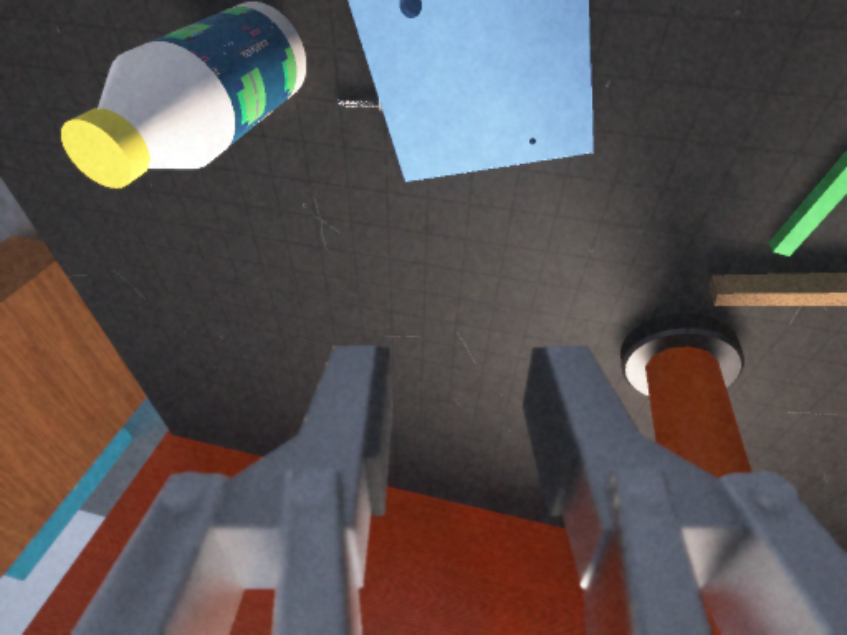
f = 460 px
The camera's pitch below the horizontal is 44 degrees.
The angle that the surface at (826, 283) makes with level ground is 90 degrees.
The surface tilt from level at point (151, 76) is 63 degrees.
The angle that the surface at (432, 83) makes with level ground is 0 degrees.
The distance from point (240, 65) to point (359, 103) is 8 cm.
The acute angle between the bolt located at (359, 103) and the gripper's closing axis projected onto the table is 2 degrees.
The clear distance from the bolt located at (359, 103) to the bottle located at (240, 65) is 3 cm.
